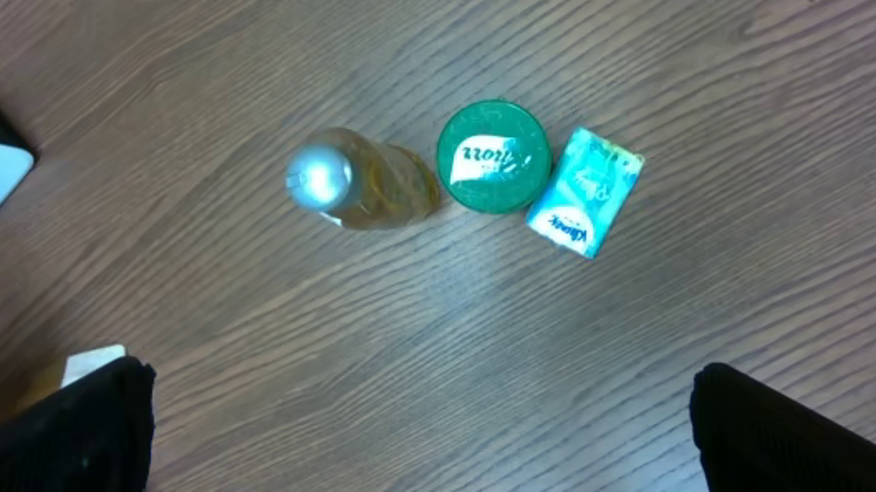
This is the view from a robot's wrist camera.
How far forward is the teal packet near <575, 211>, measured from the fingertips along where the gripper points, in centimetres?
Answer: 24.0 cm.
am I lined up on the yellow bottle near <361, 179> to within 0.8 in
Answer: No.
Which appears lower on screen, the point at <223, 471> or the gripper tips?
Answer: The point at <223, 471>.
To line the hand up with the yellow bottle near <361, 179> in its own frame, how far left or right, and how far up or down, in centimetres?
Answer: 3.4 cm left, then 2.5 cm down.
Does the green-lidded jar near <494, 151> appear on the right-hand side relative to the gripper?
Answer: Yes.
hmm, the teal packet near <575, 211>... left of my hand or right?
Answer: Right.
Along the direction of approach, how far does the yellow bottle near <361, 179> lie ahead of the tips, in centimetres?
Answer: 15.2 cm.
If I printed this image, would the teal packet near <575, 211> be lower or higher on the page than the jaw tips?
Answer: Higher.
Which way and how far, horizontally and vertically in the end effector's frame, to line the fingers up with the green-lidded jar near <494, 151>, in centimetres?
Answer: 3.1 cm right, then 3.2 cm down.
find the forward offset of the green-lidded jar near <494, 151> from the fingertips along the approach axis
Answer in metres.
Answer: 0.208 m.
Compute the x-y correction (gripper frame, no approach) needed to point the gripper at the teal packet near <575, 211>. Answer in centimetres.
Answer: 8.9 cm right, then 8.4 cm down.
